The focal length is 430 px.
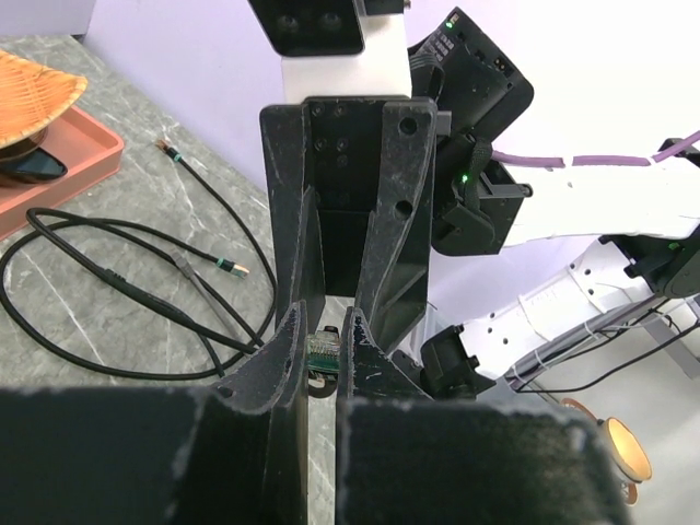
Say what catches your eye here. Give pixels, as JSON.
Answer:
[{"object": "clear plug", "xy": [322, 352]}]

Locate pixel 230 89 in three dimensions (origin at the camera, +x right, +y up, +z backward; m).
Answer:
(-0.200, 0.297, -0.719)

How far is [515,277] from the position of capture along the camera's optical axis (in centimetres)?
78.0

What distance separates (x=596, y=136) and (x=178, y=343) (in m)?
0.631

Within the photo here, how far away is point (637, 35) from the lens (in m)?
0.553

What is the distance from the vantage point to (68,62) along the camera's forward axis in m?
0.640

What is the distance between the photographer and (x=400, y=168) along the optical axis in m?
0.172

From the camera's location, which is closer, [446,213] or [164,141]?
[446,213]

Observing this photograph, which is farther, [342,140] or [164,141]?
[164,141]

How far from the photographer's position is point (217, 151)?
0.765m

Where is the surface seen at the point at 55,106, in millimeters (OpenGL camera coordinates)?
(-286, 154, -412)

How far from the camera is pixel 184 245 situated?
0.537 meters

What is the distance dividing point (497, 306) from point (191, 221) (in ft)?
1.866

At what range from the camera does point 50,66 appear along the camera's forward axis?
609 millimetres

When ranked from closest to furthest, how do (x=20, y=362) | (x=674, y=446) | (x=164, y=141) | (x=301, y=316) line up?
(x=301, y=316)
(x=20, y=362)
(x=164, y=141)
(x=674, y=446)

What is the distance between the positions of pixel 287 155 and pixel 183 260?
1.277 feet

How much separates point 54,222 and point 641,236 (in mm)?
596

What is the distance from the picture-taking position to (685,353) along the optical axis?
32.40 inches
